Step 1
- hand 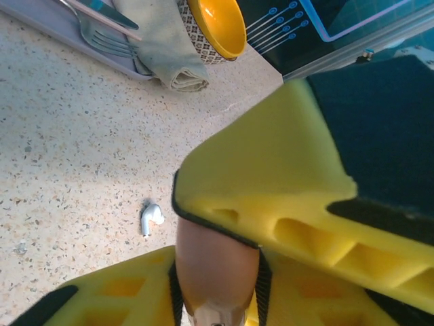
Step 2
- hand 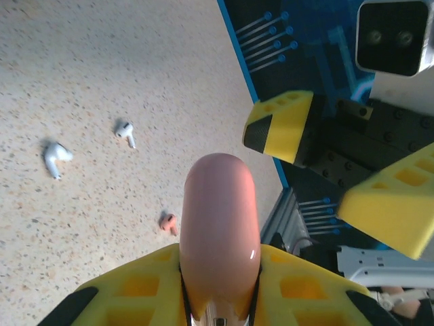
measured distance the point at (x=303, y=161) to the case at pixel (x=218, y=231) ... 17.3 centimeters
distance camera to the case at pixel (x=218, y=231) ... 6.1 centimeters
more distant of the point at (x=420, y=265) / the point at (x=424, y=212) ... The point at (x=420, y=265)
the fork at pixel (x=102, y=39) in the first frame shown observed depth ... 26.7 centimeters
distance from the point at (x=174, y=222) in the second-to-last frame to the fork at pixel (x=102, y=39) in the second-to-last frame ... 20.5 centimeters
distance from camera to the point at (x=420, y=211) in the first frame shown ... 3.5 centimeters
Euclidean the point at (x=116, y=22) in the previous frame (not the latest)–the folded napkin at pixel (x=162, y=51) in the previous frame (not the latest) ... 5.6 centimeters
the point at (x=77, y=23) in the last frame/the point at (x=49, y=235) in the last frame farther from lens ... The point at (x=77, y=23) in the last frame
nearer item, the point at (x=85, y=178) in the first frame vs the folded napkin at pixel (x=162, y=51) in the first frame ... The point at (x=85, y=178) in the first frame
